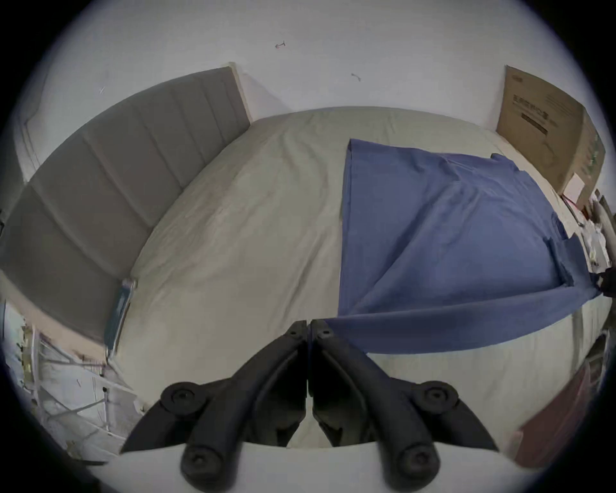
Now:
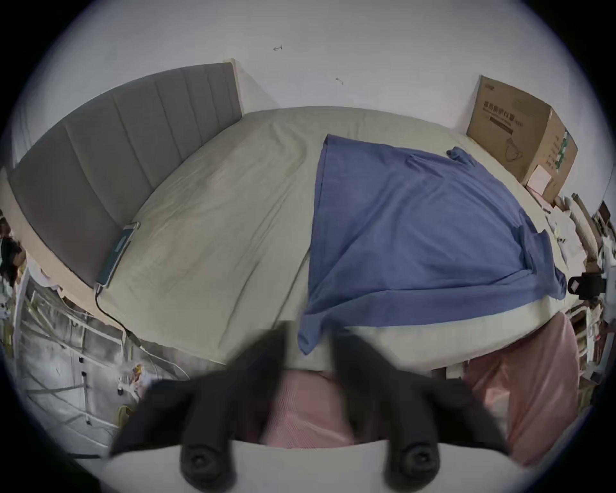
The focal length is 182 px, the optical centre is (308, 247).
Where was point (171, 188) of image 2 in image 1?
[169, 232]
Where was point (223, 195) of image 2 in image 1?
[225, 254]
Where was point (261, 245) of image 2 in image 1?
hidden
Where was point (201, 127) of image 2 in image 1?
[201, 145]
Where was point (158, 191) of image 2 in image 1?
[156, 233]
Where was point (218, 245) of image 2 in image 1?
[225, 339]
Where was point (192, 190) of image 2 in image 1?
[191, 240]
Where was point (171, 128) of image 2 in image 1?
[163, 154]
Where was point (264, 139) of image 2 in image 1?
[274, 157]
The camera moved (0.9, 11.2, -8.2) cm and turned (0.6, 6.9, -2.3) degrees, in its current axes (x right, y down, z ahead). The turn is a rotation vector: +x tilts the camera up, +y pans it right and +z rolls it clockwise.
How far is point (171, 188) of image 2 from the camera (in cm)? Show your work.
Match in image 1: (169, 232)
Lens distortion: too large to triangulate
Depth by eye ≈ 38.1 cm
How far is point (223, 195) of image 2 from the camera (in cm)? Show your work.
Match in image 1: (225, 254)
Lens distortion: too large to triangulate
Depth by eye ≈ 33.1 cm
